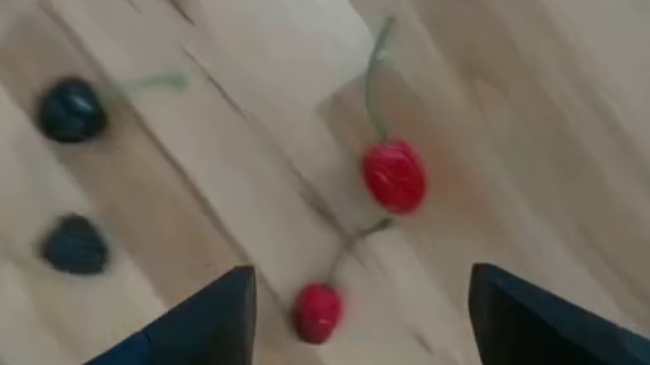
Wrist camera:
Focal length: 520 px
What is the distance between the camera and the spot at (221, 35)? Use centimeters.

19.2

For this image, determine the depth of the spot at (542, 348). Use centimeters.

7.6

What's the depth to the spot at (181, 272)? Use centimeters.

21.0

